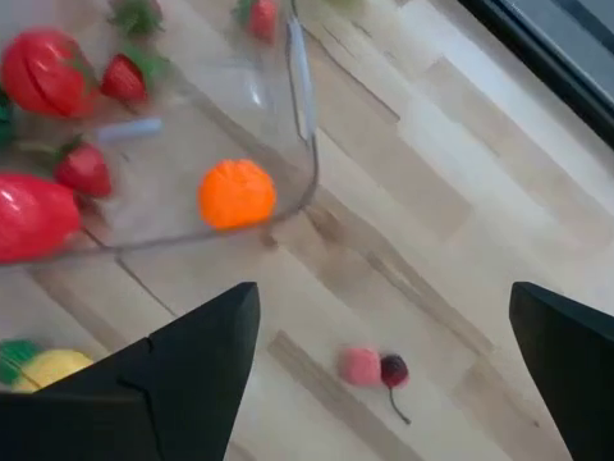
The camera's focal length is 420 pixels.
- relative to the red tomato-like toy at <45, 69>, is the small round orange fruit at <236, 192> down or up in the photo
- down
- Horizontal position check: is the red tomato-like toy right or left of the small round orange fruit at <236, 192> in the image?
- left
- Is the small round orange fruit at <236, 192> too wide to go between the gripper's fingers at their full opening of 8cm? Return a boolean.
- false
